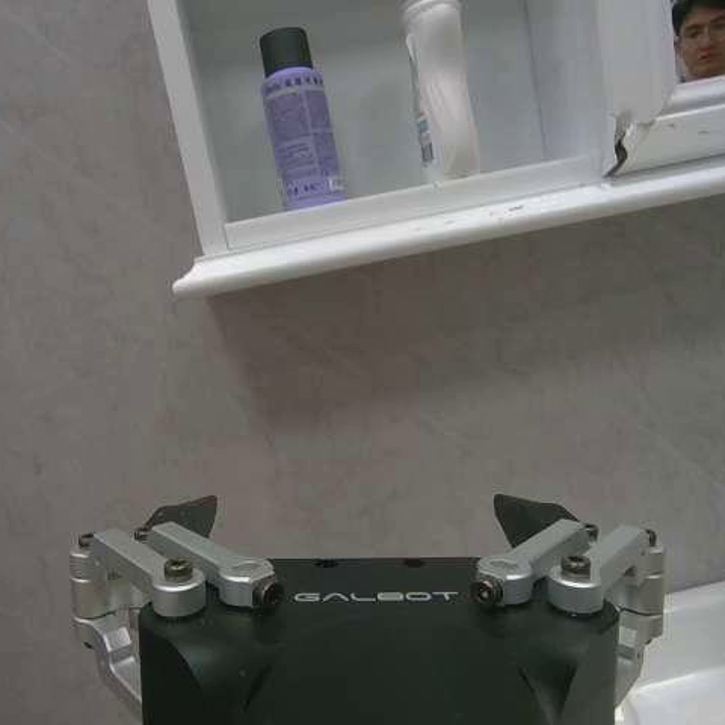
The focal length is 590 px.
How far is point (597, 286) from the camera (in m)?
0.478
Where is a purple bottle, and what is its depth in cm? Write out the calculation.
Position in the image: (295, 97)
Endpoints: (267, 123), (328, 111)
Apparent size = sqrt((328 - 267)**2 + (123 - 111)**2) = 62 px
Real size ~ 4.0 cm
Distance from the camera = focal length * real size / apparent size = 590 * 4.0 / 62 = 38.1 cm
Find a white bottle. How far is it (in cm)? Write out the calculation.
Position in the image: (438, 142)
Endpoints: (414, 92), (466, 85)
Apparent size = sqrt((466 - 414)**2 + (92 - 85)**2) = 52 px
Real size ~ 3.3 cm
Distance from the camera = focal length * real size / apparent size = 590 * 3.3 / 52 = 37.4 cm
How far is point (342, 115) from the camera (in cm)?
44.3
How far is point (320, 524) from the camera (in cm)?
50.4
